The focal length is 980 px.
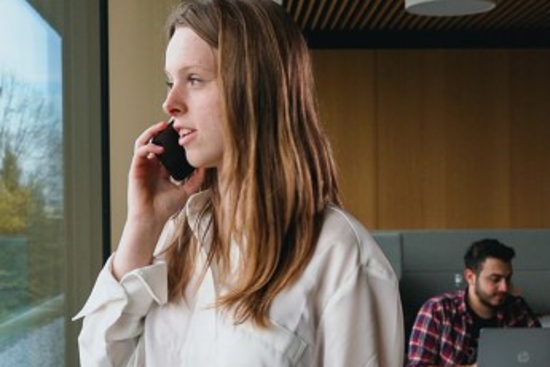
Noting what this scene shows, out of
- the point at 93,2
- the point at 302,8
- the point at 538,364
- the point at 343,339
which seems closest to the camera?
the point at 343,339

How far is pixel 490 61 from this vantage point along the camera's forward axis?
11289mm

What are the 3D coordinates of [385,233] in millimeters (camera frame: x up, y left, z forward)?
(-399, -873, 7740)

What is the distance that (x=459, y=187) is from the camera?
11.2 meters

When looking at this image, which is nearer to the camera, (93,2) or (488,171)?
(93,2)

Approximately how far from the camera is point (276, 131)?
137 centimetres

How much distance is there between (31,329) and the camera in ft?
14.3

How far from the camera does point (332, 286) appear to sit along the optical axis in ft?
4.27

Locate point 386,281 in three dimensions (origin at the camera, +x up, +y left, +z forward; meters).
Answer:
(-0.13, -0.15, 1.32)

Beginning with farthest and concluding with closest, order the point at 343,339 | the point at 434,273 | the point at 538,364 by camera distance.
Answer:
the point at 434,273 > the point at 538,364 > the point at 343,339

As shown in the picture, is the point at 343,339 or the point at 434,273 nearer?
the point at 343,339

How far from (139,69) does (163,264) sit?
506cm

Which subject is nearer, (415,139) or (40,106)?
(40,106)

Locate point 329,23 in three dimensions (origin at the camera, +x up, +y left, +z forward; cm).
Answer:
(173, -59, 1070)

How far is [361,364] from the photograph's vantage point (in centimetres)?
128

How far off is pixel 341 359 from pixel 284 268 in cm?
14

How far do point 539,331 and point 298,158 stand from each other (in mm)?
2943

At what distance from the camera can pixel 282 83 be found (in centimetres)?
136

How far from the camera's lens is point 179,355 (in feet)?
4.58

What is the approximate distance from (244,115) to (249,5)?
0.16m

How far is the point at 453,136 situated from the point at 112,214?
19.3 ft

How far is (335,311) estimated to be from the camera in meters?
1.29

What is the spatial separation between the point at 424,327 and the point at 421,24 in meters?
6.91
